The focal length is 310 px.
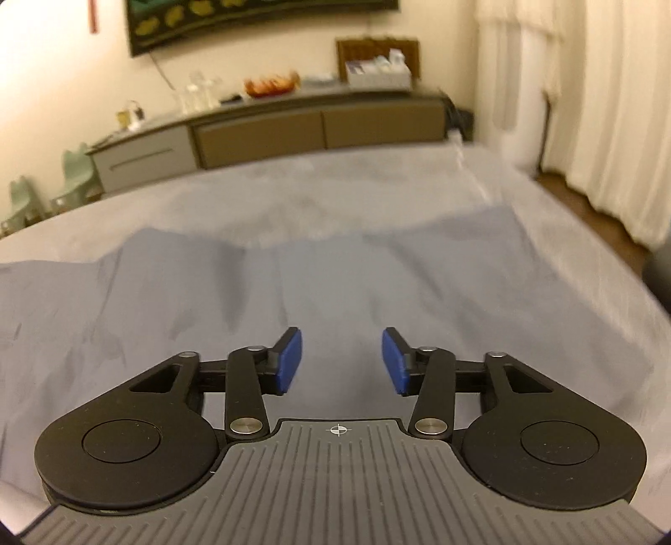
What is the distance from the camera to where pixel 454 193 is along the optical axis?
0.372 meters

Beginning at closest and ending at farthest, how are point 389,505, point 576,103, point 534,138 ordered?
point 389,505 → point 576,103 → point 534,138

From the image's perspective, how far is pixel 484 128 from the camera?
4.911ft

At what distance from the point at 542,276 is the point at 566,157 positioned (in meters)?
1.684

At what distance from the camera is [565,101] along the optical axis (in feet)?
3.863

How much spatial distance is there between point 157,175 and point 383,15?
4.805ft

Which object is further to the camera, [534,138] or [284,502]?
[534,138]

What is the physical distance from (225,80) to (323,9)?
645 millimetres

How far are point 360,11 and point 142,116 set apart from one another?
4.248ft

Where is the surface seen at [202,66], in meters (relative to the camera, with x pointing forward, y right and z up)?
(1.299, -0.750, 1.113)

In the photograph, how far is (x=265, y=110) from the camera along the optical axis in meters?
1.230

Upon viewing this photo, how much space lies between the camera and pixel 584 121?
1.110 metres

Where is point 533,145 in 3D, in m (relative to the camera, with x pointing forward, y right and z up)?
(1.399, 1.062, 0.705)

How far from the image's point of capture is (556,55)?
1031 mm

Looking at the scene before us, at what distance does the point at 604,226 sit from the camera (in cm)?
111.0

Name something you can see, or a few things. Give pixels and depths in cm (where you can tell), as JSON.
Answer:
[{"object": "blue-grey garment", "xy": [319, 285]}, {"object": "grey marbled table", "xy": [344, 176]}, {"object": "long sideboard", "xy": [269, 126], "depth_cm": 126.9}]

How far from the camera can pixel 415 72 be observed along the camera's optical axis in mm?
1437

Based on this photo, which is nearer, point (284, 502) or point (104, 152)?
point (284, 502)
